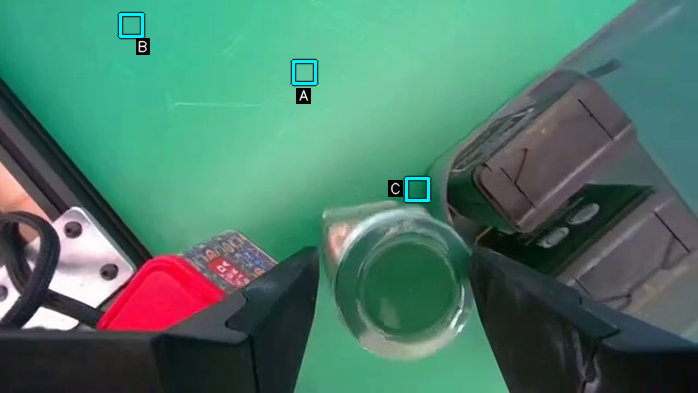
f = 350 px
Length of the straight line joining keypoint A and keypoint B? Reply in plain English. My estimate is 10.8 cm.
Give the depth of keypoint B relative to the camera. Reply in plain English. Looks like 21.0 cm.
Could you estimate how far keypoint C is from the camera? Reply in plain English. That's 21.5 cm.
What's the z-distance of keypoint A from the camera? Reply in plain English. 21.2 cm, roughly.
